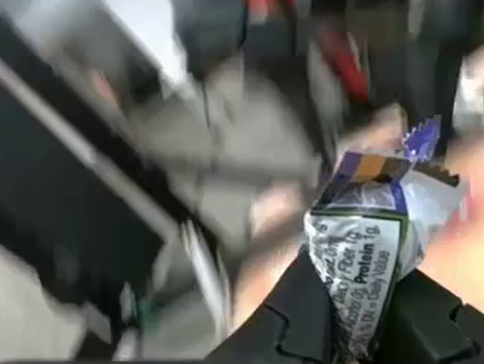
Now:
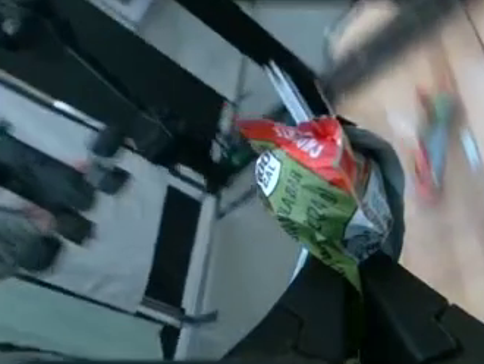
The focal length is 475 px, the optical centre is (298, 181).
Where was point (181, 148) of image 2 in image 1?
[91, 296]
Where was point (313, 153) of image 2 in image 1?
moved
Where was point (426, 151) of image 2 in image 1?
hidden
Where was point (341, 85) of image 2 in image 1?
[252, 256]
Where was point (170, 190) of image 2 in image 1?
[90, 328]
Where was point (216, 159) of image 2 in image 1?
[126, 310]
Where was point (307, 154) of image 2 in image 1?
moved
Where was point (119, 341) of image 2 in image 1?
out of view
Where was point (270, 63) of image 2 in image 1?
[188, 229]
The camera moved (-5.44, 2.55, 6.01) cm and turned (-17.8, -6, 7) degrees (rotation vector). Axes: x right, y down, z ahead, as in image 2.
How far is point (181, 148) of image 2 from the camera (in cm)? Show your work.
In image 1: (91, 296)
Lens distortion: small
Corrected for the turn = (91, 296) rotated by (17.8, 6, -7) degrees = (159, 165)
Shift in x = 159 - 181 = -22 px
Pixels from centre = 159 - 298 = -139 px
Depth = (focal length * move right - pixels from centre * move ahead) / shift = (475 * (-5.44) - (-139) * 6.01) / (-22) = (-2584 - (-835.39)) / (-22) = -1748.61 / (-22) = 79.5 cm
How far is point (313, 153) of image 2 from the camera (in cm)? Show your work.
In image 1: it moved, so can't triangulate
Estimated depth ≈ 8.8 cm
